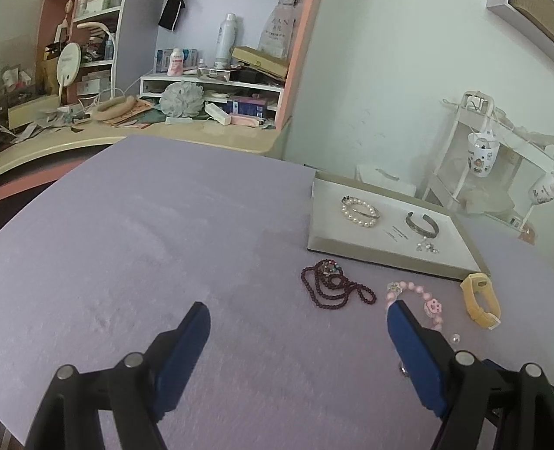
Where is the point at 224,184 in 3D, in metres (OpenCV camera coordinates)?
(-0.084, -0.064, 0.416)

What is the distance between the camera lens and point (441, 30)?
2.010 feet

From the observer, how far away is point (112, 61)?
0.635 meters

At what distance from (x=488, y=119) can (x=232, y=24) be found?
0.851m

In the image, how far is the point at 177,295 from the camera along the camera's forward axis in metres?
0.240

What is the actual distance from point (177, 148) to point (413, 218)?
477 mm

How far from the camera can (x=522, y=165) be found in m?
0.747

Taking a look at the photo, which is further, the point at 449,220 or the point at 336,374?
the point at 449,220

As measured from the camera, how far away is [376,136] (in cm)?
90.7

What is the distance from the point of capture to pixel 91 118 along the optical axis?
635mm

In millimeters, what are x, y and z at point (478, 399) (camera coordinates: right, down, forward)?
(54, 48, 45)

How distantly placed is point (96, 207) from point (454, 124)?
1036mm

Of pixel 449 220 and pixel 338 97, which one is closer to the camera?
pixel 449 220

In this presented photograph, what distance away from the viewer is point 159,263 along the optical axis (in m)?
0.267

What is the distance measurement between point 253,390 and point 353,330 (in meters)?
0.116

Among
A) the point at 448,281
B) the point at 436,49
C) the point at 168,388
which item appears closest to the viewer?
the point at 168,388

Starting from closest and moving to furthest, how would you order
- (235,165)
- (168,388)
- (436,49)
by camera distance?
(168,388)
(235,165)
(436,49)

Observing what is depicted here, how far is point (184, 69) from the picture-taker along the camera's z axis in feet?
2.503

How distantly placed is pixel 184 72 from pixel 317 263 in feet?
2.539

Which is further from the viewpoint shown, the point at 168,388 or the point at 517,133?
the point at 517,133

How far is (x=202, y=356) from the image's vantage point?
195 mm

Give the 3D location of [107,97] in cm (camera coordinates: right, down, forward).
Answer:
(-58.3, -43.5, 69.7)

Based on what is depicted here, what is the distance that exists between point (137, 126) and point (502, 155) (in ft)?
4.352
